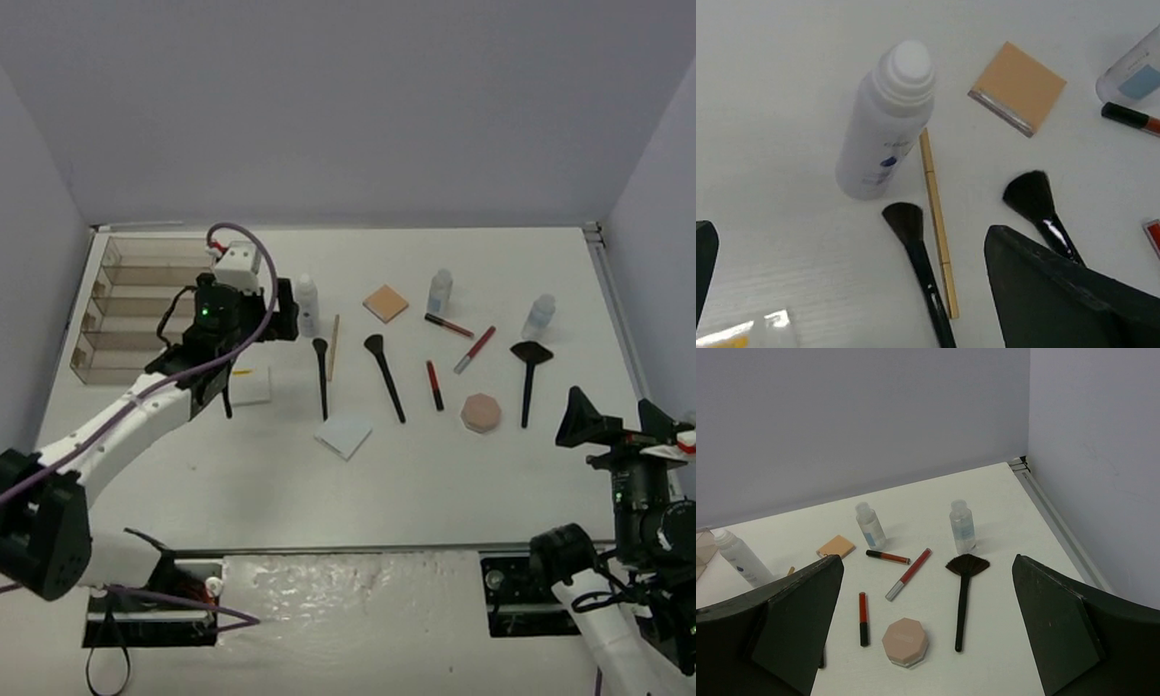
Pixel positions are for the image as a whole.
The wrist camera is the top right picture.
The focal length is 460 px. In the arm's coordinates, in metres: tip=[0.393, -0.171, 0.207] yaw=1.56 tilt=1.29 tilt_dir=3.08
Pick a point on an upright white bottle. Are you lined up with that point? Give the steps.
Upright white bottle: pixel (890, 128)
Where the gripper would land if lowered straight down: (810, 309)
Offset right in the image ≈ 0.029 m
Offset up in the image ≈ 0.079 m
Image right, in the arm's axes = (cos(yaw), sin(yaw)) = (cos(1.56), sin(1.56)) = (0.011, 1.000)
Image up, in the arm's axes = (-sin(yaw), cos(yaw)) = (-1.000, 0.011)
Move = offset right × image right + offset up × image up = 0.029 × (0.011, 1.000) + 0.079 × (-1.000, 0.011) = (-0.079, 0.030) m
Goal = tip + move = (0.393, -0.171) + (-0.079, 0.030) = (0.314, -0.141) m
Length of the move = √((-0.079)² + 0.030²) = 0.085 m
Lined up (within 0.02 m)? 0.085 ≥ 0.02, so no
